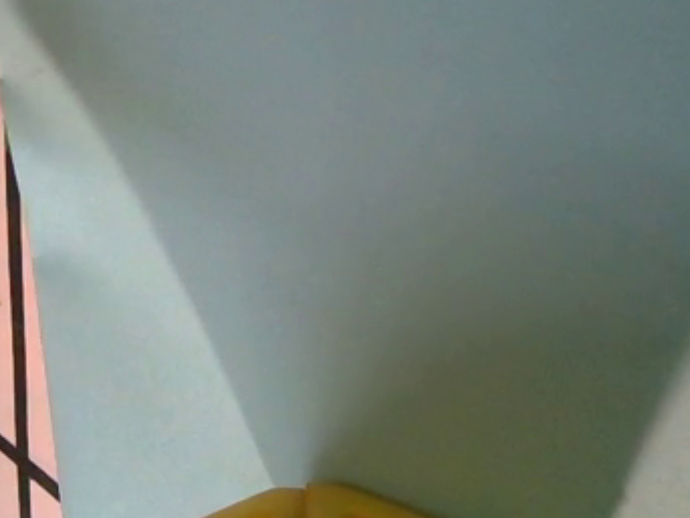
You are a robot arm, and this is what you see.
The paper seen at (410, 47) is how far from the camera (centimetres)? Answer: 7.1
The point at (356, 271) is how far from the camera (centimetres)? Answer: 8.1
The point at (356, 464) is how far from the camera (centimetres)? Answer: 8.9
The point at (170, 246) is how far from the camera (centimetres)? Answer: 9.8
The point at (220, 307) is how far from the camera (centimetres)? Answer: 9.5
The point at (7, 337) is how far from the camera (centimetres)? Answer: 13.2
